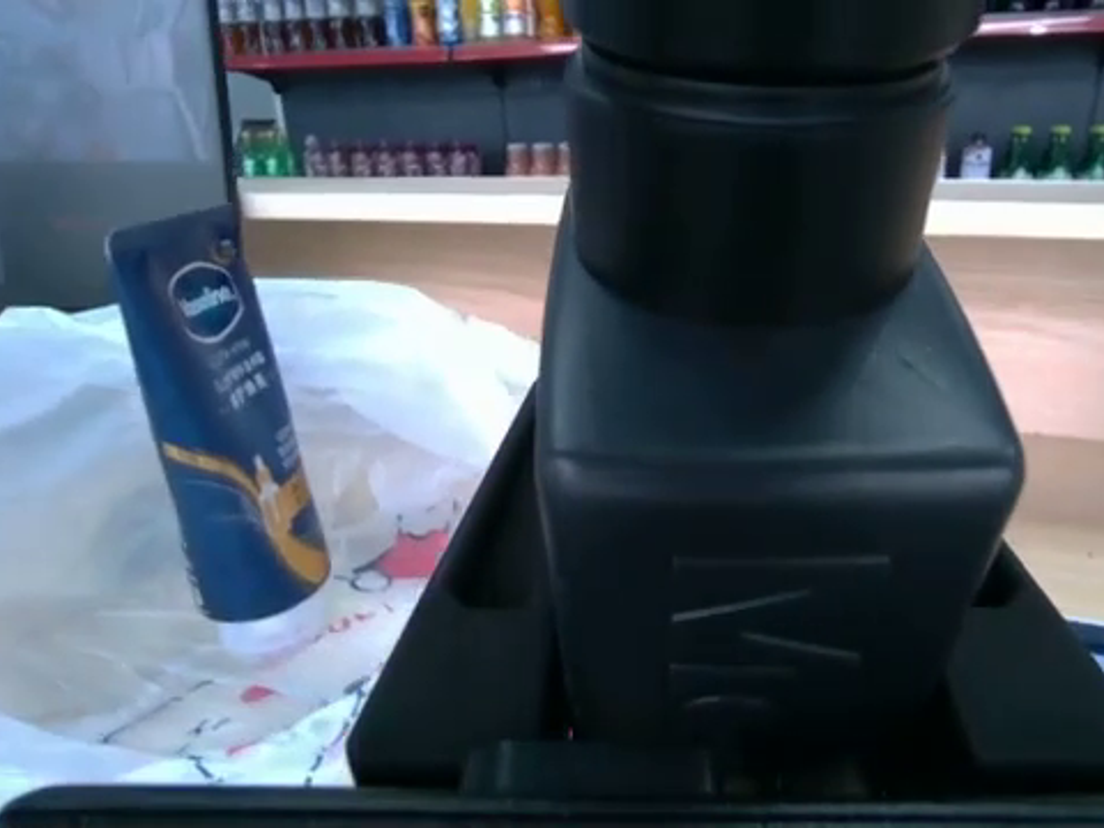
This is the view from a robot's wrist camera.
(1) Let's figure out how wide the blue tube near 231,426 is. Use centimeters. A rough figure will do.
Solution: 6 centimeters
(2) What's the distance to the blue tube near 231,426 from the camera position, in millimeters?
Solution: 304 millimeters
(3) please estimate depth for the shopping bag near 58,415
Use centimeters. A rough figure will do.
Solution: 35 centimeters
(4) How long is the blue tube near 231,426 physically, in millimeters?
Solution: 171 millimeters
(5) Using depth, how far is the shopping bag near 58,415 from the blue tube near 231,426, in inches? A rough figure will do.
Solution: 5 inches
